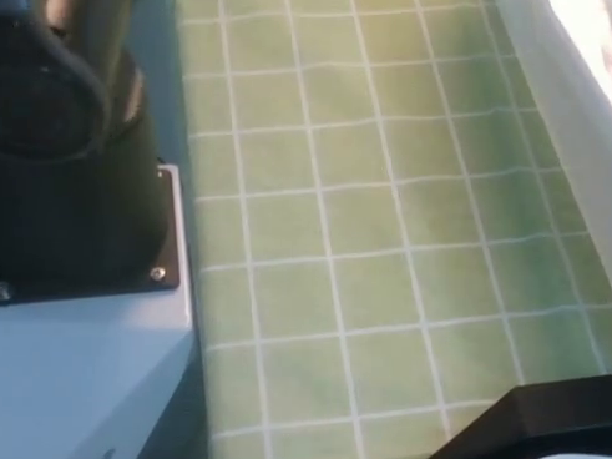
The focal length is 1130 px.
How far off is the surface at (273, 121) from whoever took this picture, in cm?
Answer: Maybe 59.6 cm.
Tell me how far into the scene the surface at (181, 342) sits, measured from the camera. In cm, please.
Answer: The depth is 51.5 cm.
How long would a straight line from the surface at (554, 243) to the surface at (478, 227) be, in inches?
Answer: It's about 1.5 in.
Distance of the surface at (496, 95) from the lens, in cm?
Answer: Depth: 60.4 cm.
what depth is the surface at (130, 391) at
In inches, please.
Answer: It's about 19.6 in away.
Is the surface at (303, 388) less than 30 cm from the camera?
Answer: no
